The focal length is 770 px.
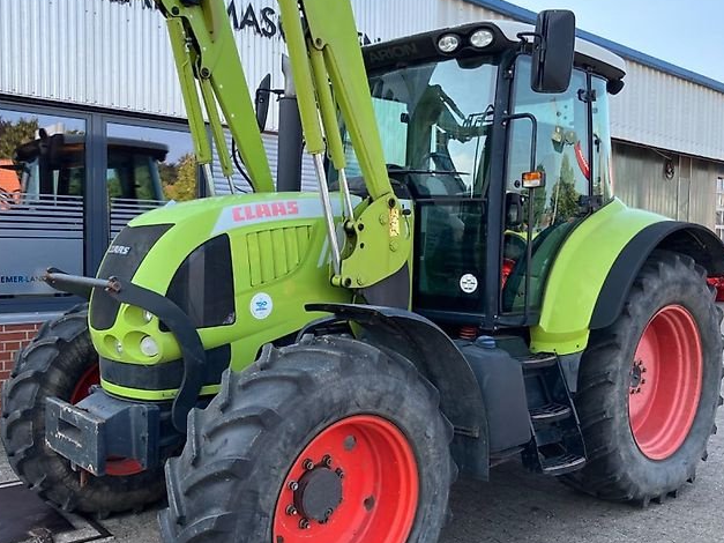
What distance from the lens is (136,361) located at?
3.17 meters

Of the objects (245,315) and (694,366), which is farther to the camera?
(694,366)

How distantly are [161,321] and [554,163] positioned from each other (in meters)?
2.26

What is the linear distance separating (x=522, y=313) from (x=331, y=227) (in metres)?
1.25

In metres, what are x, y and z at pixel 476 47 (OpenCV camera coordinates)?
(0.55, -1.08, 3.75)

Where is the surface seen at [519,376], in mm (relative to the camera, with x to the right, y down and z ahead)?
(722, 481, 3527)

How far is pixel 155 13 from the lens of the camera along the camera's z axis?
639 centimetres

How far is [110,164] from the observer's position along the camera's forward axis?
20.4 ft

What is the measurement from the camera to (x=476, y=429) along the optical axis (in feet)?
10.8

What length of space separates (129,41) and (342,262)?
3809mm

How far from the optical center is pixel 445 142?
12.9 ft

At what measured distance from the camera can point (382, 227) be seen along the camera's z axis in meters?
3.49

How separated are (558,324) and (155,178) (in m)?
3.90

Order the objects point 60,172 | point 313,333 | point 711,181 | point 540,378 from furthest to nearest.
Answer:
point 711,181 → point 60,172 → point 540,378 → point 313,333

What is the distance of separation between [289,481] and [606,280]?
6.96 ft

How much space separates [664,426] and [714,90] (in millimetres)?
13676

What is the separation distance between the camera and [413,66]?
403 centimetres

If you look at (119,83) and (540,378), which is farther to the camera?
(119,83)

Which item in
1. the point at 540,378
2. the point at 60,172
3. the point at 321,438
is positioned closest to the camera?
the point at 321,438

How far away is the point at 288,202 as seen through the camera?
351 cm

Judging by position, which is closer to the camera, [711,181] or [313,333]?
[313,333]

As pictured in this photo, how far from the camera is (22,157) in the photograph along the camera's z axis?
5.80 meters

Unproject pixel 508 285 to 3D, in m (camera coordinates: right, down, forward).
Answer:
(0.75, 0.07, 3.93)
